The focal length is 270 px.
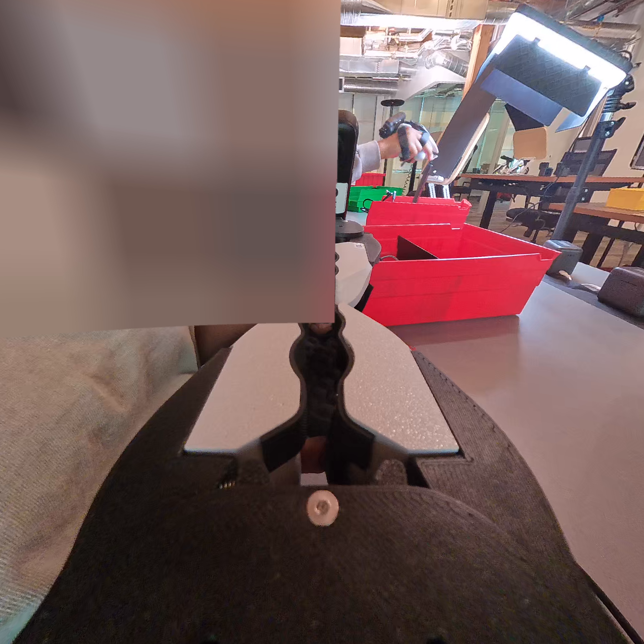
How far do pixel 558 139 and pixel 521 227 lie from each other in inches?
91.01

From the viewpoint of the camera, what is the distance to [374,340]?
10.0 centimetres

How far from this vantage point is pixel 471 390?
0.934 ft

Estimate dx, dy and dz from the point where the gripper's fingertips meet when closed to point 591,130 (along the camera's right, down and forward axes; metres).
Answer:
(4.106, -2.915, 3.976)

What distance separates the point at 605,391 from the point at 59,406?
0.459m

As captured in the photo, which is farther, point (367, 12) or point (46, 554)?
point (367, 12)

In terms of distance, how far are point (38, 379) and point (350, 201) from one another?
56.77 inches

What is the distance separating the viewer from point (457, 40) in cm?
409.5

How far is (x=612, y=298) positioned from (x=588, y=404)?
313 millimetres

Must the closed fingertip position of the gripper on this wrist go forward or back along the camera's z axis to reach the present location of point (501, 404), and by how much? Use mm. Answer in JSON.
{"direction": "forward", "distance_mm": 124}

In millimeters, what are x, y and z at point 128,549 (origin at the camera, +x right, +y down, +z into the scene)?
(-32, 38, 45)

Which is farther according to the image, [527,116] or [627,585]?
[527,116]

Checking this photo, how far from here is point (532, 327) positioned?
394 mm

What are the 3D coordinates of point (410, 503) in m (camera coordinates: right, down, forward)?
(0.016, 0.034, 0.051)

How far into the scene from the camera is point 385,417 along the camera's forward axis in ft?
0.235

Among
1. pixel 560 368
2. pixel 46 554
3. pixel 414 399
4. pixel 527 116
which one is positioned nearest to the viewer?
pixel 414 399

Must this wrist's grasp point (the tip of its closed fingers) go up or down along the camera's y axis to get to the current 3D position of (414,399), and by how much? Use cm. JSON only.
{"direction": "down", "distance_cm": 3.0}

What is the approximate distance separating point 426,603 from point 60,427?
17.5cm

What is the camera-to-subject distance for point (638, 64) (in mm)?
3631

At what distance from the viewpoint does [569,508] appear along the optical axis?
0.187m

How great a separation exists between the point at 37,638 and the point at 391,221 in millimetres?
894

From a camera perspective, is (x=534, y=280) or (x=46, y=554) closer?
(x=46, y=554)

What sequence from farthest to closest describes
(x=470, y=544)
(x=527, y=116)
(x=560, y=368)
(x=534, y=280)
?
(x=527, y=116)
(x=534, y=280)
(x=560, y=368)
(x=470, y=544)

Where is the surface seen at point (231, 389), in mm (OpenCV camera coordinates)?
(-26, 20, 79)

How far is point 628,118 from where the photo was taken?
3877mm

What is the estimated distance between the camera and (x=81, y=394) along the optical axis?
0.152 m

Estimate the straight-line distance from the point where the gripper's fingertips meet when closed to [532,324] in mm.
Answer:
408
